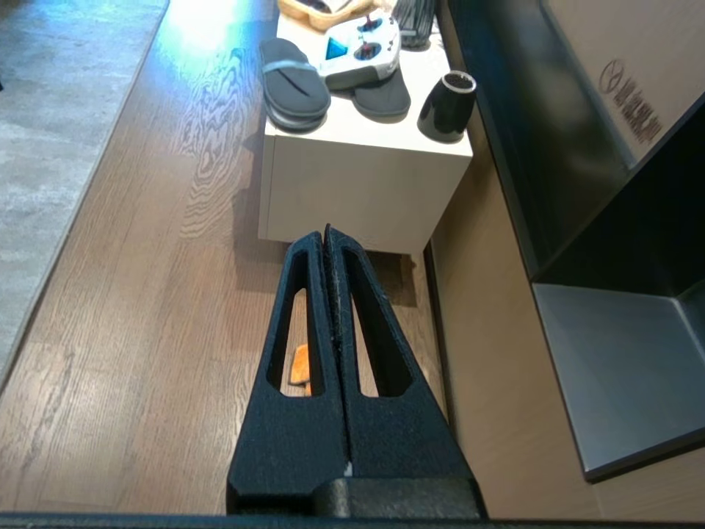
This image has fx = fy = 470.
estimated width of the black cup near x=446, y=107 (inches) = 3.3
straight-line distance the white remote controller near x=358, y=51 to the white table near x=366, y=186 (inches) = 10.2
the black cup near x=446, y=107 estimated length (inches) = 5.0
the white remote controller near x=358, y=51 z distance from camera (inches) = 36.1
